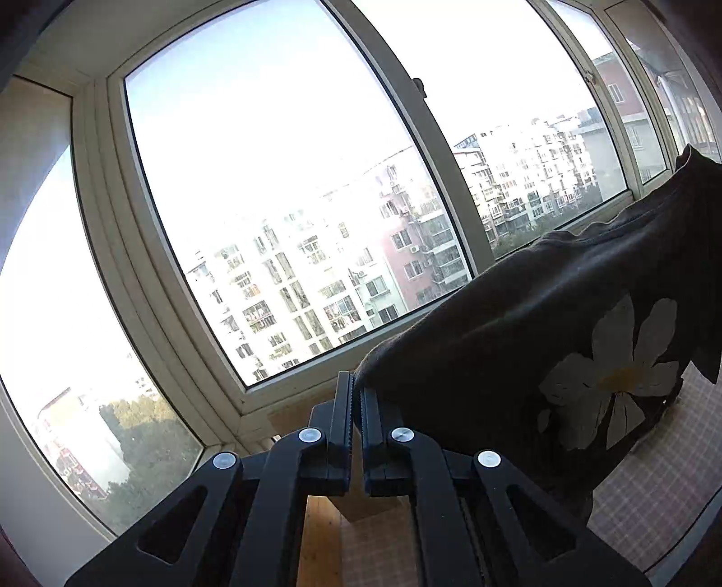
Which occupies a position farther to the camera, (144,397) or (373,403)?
(144,397)

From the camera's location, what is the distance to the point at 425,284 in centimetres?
59.3

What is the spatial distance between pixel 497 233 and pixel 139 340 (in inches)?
33.18

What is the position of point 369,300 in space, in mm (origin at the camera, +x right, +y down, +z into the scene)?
(23, -14, 589)

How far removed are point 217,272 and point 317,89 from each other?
46.0cm

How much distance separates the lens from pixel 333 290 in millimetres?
577

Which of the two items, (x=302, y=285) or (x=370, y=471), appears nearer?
(x=370, y=471)

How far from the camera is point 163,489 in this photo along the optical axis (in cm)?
33.3

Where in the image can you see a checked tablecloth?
(654, 488)

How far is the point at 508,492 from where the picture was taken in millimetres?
53

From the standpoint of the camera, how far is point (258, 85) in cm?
44.7

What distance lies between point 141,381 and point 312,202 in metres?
0.511

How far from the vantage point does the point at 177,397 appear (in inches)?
19.44

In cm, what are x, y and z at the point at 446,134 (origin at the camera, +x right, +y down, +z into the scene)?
(20.5, -40.1, 53.9)

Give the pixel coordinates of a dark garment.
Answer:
[519, 325]

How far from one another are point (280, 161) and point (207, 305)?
0.344m

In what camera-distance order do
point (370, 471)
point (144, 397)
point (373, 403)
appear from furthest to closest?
point (144, 397) > point (373, 403) > point (370, 471)

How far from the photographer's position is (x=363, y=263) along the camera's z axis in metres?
0.572

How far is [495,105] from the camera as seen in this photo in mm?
529
